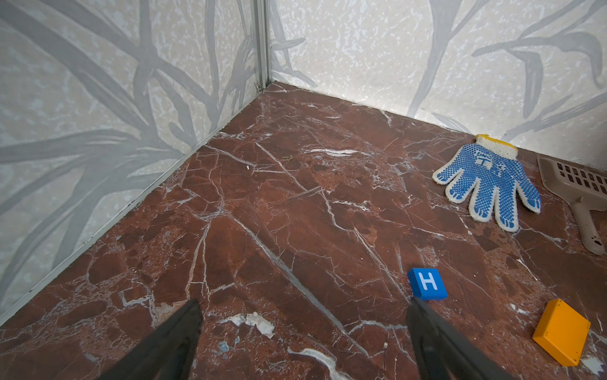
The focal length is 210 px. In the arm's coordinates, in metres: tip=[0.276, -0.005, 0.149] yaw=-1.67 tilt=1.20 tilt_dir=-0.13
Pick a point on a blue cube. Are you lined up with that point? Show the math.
Blue cube: pixel (424, 279)
Spot straight below the gripper: (287, 357)
Offset right in the picture ~ 0.152 m
Offset up in the picture ~ 0.064 m
Picture right, in the arm's axes = (cos(yaw), sin(yaw)) = (cos(-1.67), sin(-1.67)) = (-0.099, -0.995)
Picture up, in the arm's axes = (-sin(yaw), cos(yaw)) = (0.995, -0.099)
Move = offset right * picture right + offset up * picture up = 0.152 * (-0.099, -0.995) + 0.064 * (0.995, -0.099) = (0.049, -0.158) m
New position = tip + move = (0.276, -0.005) + (0.049, -0.158) = (0.325, -0.163) m
Length of the move = sqrt(0.049**2 + (-0.158)**2) = 0.165 m
Lined up (within 0.02 m)? 0.165 >= 0.02, so no
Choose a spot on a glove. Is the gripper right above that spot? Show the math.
Glove: pixel (483, 168)
Spot straight below the gripper: (287, 357)
Offset right in the picture ~ 0.343 m
Offset up in the picture ~ 0.252 m
Picture right, in the arm's axes = (cos(yaw), sin(yaw)) = (cos(-1.67), sin(-1.67)) = (-0.099, -0.995)
Picture up, in the arm's axes = (-sin(yaw), cos(yaw)) = (0.995, -0.099)
Move = offset right * picture right + offset up * picture up = 0.343 * (-0.099, -0.995) + 0.252 * (0.995, -0.099) = (0.217, -0.366) m
New position = tip + move = (0.276, -0.005) + (0.217, -0.366) = (0.493, -0.371) m
Length of the move = sqrt(0.217**2 + (-0.366)**2) = 0.425 m
Lined up (within 0.02 m)? 0.425 >= 0.02, so no
